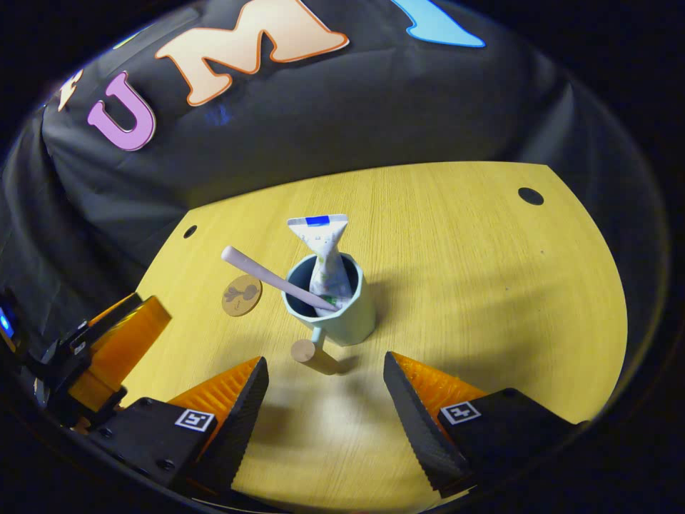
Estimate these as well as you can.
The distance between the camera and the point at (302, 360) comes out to 0.16 meters.
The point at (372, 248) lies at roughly 0.35 meters from the camera.
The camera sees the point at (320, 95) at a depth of 0.34 meters.
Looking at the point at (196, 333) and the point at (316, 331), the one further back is the point at (196, 333).
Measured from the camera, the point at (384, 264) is 0.33 meters away.
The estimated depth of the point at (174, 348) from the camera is 0.32 meters.
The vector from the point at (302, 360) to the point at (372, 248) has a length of 0.23 meters.
